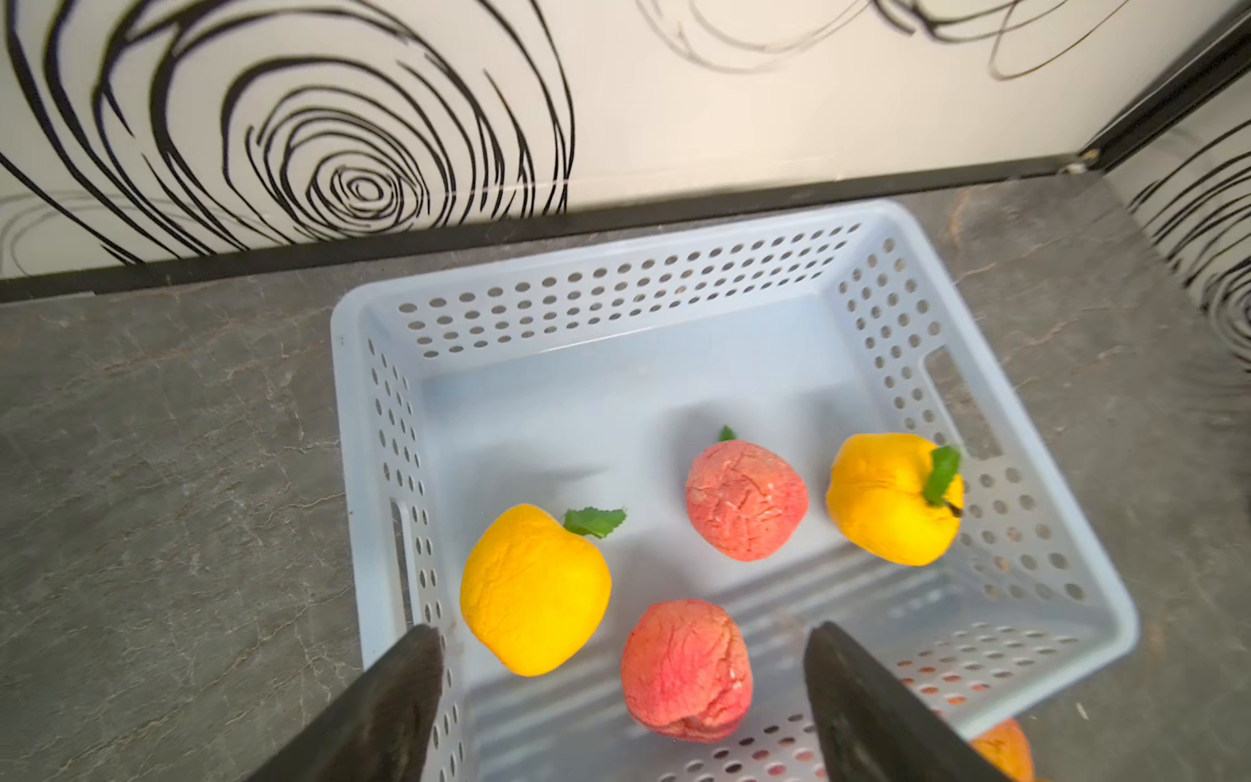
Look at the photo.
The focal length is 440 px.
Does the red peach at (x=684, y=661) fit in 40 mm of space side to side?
no
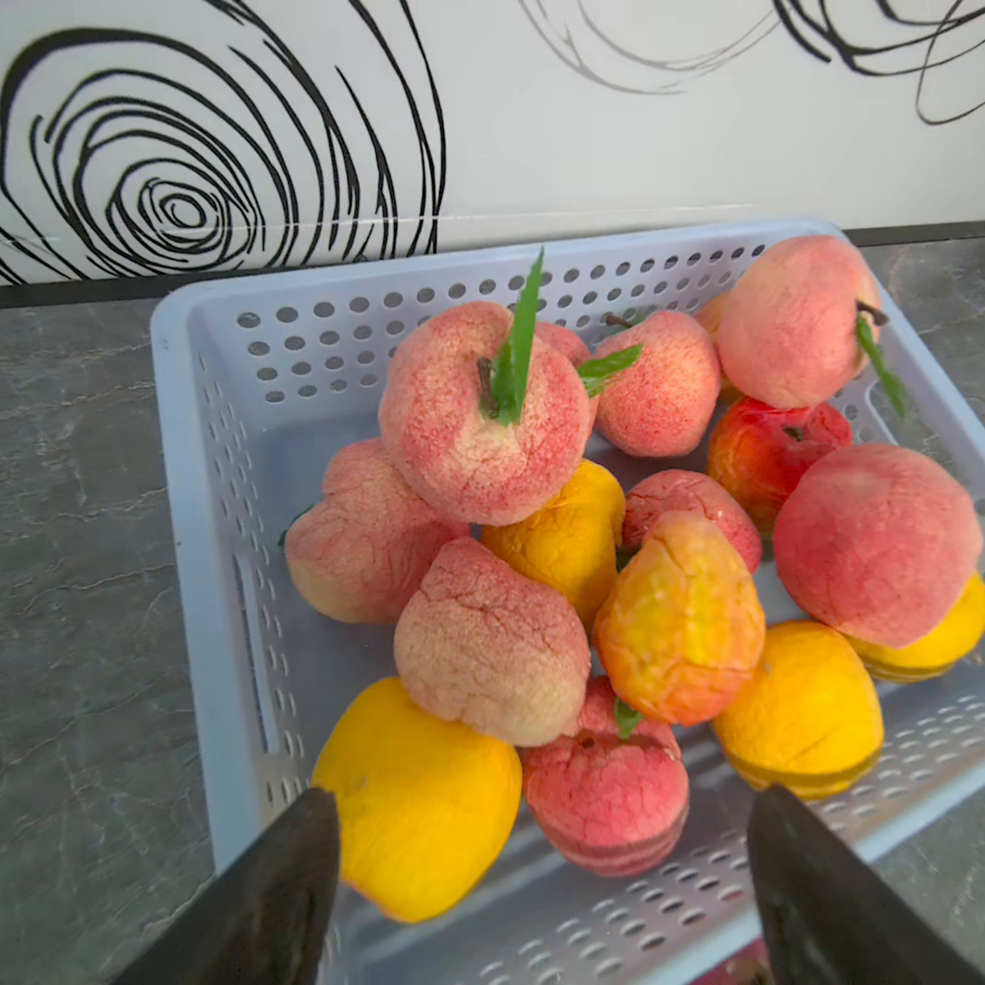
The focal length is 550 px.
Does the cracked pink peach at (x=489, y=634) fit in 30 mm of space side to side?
no
